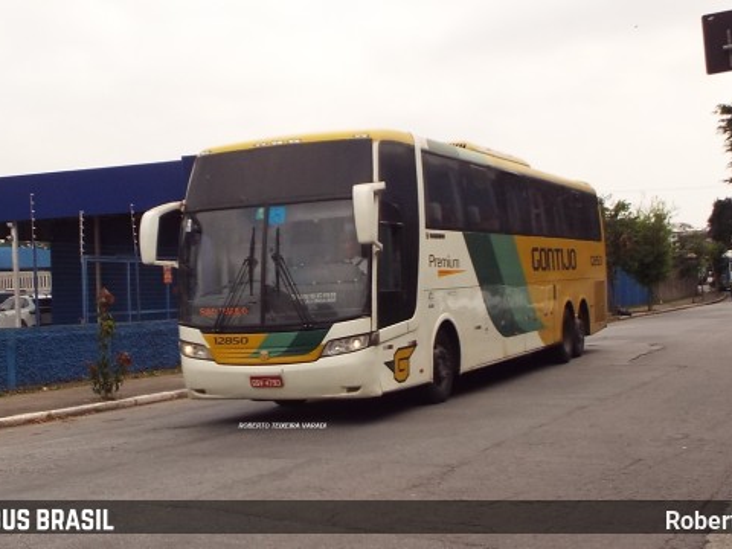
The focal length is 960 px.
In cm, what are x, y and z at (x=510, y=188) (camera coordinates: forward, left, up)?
(1597, -239, 143)

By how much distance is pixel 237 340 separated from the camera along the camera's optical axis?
11054 millimetres

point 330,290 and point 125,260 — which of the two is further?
point 125,260

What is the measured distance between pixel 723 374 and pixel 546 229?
4.05 metres

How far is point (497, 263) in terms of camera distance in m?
15.0

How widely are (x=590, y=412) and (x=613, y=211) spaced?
3345 centimetres

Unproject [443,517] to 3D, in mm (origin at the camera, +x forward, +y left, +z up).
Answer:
(6705, -536, -1692)

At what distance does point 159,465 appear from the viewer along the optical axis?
9.05 metres

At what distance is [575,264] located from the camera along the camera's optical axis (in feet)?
64.1

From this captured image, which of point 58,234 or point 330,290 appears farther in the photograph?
point 58,234

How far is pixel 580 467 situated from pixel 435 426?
2777 millimetres

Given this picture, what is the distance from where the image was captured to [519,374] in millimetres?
17003

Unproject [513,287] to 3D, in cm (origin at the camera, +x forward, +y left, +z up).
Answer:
(1568, -240, -21)

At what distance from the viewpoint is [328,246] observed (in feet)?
36.3

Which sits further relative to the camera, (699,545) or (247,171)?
(247,171)

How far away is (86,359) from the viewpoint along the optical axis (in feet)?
59.4

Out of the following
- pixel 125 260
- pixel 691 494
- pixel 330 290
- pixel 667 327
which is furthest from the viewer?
pixel 667 327

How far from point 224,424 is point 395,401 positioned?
2.58 meters

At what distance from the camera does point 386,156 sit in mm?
11593

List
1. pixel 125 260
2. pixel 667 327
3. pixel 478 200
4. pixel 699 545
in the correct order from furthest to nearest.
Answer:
pixel 667 327
pixel 125 260
pixel 478 200
pixel 699 545

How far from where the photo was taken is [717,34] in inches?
597

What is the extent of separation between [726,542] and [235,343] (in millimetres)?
6243

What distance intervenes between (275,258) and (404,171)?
6.79 feet
